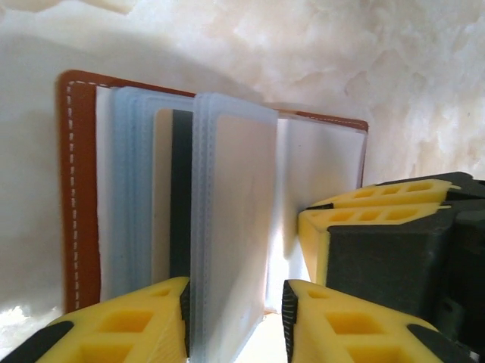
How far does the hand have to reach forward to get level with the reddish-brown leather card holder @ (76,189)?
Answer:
1.9 centimetres along the approach axis.
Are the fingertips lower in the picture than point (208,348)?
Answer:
No.
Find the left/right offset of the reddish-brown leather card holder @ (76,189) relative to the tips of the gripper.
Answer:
Something like 5.5 centimetres left.
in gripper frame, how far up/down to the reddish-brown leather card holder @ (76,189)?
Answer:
You'd move 2.7 centimetres up.
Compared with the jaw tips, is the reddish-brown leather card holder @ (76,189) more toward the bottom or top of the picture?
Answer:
The reddish-brown leather card holder @ (76,189) is closer to the top edge than the jaw tips.
